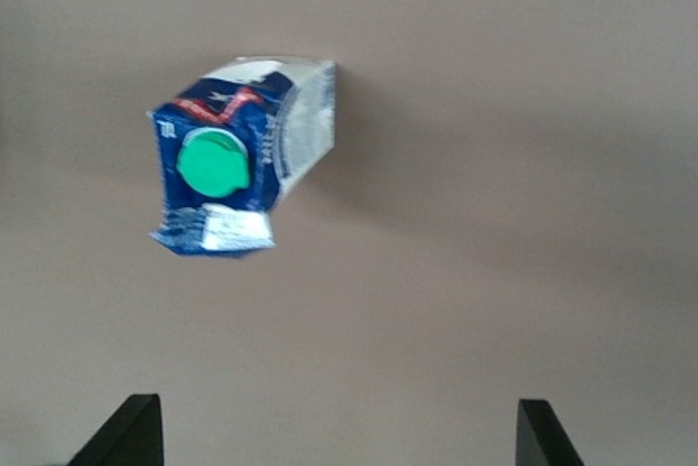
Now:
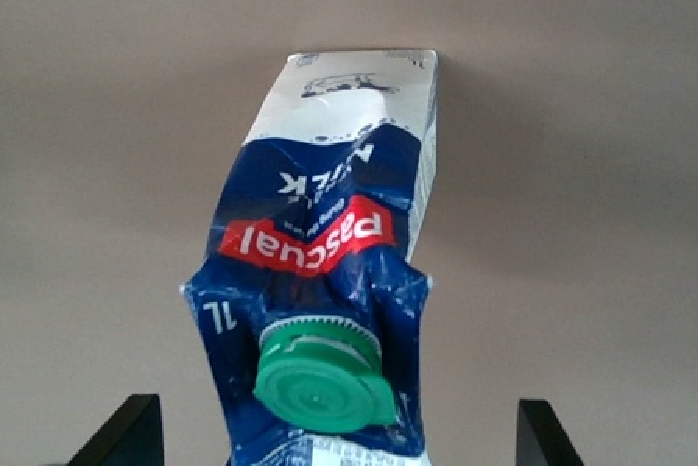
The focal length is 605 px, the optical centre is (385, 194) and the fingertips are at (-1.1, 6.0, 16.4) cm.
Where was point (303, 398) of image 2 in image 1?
[203, 171]
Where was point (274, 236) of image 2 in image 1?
[202, 107]
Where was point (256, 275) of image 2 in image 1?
[189, 116]
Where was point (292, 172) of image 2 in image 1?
[219, 90]
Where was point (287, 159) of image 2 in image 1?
[218, 87]
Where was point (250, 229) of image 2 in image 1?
[190, 101]
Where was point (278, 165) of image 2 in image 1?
[212, 87]
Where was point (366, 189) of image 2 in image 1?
[253, 89]
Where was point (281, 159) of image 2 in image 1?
[215, 86]
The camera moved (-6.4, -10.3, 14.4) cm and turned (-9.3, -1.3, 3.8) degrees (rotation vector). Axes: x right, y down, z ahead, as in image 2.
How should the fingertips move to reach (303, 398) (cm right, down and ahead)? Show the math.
Same point in image 1: (203, 171)
Lens distortion: small
Without the rotation = (203, 171) rotated by (9.3, 1.3, -3.8) degrees = (210, 84)
Shift in y = 84 - 398 = -314 px
Pixels from centre = 84 - 194 = -110 px
Depth = (focal length * move down - pixels from centre * move ahead) / shift = (605 * (-10.3) - (-110) * 14.4) / (-314) = (-6231.5 - (-1584)) / (-314) = -4647.5 / (-314) = 14.8 cm
Right of the camera = (x - centre x) * depth / focal length = (303 - 385) * 14.8 / 605 = -2.0 cm
Down from the camera = (y - centre y) * depth / focal length = (398 - 194) * 14.8 / 605 = 5.0 cm
From the fingertips = (right, down, depth) - fingertips = (-2.0, 5.0, 14.8) - (-1.1, 6.0, 16.4) = (-0.9, -1.0, -1.6) cm
Would closing now pinch that exact spot? maybe
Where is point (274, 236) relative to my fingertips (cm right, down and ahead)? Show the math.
Same point in image 1: (202, 107)
Lens distortion: small
Without the rotation = (202, 107) rotated by (9.3, 1.3, -3.8) degrees = (202, 17)
Shift in y = 17 - 236 = -219 px
Pixels from centre = 17 - 194 = -177 px
Depth = (focal length * move down - pixels from centre * move ahead) / shift = (605 * (-10.3) - (-177) * 14.4) / (-219) = (-6231.5 - (-2548.8)) / (-219) = -3682.7 / (-219) = 16.8 cm
Right of the camera = (x - centre x) * depth / focal length = (274 - 385) * 16.8 / 605 = -3.1 cm
Down from the camera = (y - centre y) * depth / focal length = (236 - 194) * 16.8 / 605 = 1.2 cm
From the fingertips = (right, down, depth) - fingertips = (-3.1, 1.2, 16.8) - (-1.1, 6.0, 16.4) = (-2.0, -4.8, 0.4) cm
Would closing now pinch that exact spot? no
